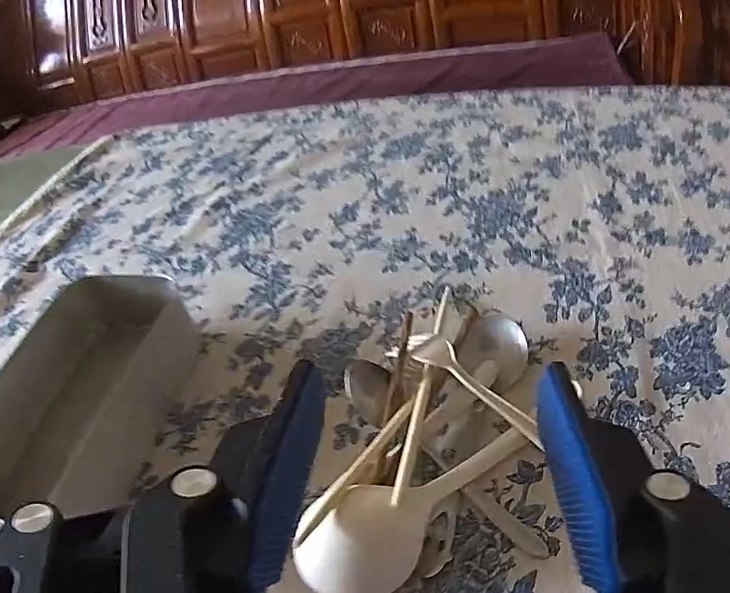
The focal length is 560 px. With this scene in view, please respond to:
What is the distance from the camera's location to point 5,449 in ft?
1.10

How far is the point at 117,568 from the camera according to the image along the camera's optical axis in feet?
0.23

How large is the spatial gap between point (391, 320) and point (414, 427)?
12.2 centimetres

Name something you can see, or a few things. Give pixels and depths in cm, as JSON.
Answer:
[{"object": "blue-flowered tablecloth", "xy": [707, 263], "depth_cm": 35.6}, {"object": "tray", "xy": [71, 417], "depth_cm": 37.0}, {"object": "white ceramic soup spoon", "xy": [362, 545], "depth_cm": 22.6}, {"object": "pale fork", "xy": [435, 349], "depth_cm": 32.2}]

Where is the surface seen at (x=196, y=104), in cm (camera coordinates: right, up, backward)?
(-42.0, 45.6, -126.9)

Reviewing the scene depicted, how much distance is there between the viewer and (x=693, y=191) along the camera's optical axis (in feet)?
1.40

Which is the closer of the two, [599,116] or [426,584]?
[426,584]

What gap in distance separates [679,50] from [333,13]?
906mm

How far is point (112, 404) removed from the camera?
0.989 feet

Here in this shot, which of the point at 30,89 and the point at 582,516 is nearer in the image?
the point at 582,516

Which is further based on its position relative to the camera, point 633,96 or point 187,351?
point 633,96

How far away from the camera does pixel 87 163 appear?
77.9 centimetres

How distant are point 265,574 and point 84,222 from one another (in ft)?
2.13

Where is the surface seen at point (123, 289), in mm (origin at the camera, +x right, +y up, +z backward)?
(-189, 2, -409)

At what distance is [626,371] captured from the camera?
0.31 meters

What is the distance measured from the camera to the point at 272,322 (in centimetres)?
41.1

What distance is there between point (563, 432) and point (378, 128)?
58.7cm

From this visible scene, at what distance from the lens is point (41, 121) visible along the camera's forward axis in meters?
1.61
